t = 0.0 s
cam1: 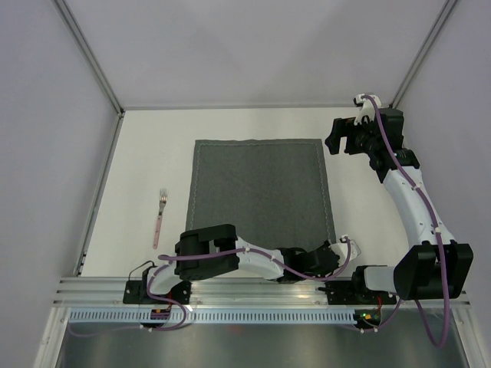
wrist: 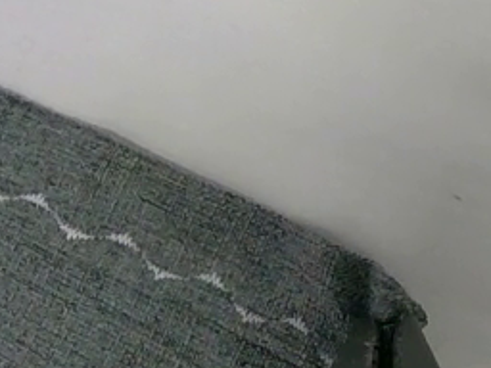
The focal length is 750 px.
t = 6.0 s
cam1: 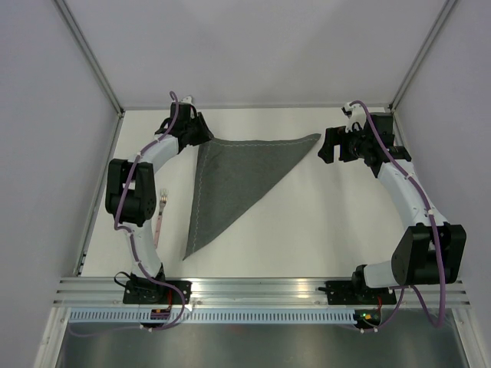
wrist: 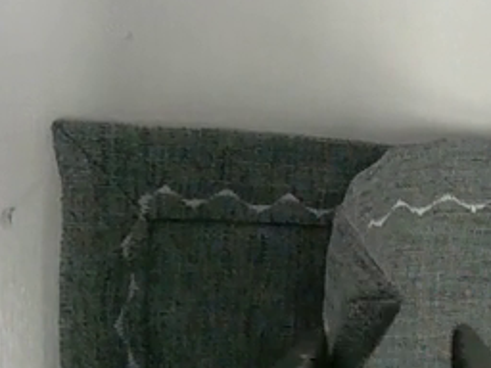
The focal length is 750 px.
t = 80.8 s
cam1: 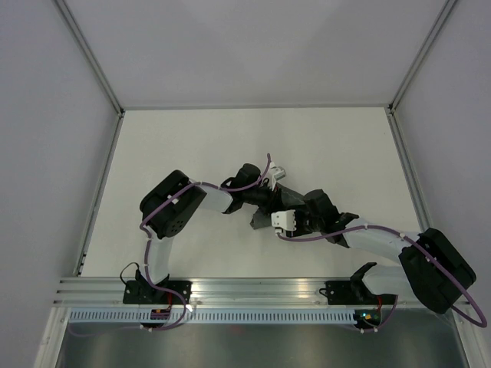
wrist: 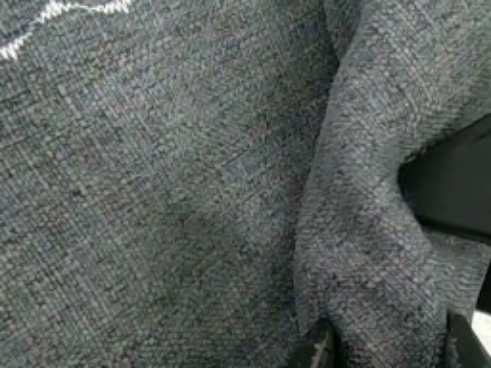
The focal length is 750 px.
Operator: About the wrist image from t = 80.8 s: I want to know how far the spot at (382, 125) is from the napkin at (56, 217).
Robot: ~0.060 metres
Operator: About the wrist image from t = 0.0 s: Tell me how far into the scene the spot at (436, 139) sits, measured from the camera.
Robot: ~0.156 metres
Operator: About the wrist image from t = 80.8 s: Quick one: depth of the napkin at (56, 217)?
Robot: ~0.132 metres
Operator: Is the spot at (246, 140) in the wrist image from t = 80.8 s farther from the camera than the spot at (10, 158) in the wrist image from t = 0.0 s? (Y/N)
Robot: N
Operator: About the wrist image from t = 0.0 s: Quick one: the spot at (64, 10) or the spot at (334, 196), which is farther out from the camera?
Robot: the spot at (64, 10)
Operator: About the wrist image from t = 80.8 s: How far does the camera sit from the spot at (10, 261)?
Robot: ~0.126 metres
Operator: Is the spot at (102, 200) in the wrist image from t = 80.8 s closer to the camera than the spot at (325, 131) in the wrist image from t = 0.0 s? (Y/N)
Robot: Y
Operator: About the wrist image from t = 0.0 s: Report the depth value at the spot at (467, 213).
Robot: ~0.150 metres
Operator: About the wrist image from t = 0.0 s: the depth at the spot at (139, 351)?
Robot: ~0.161 metres
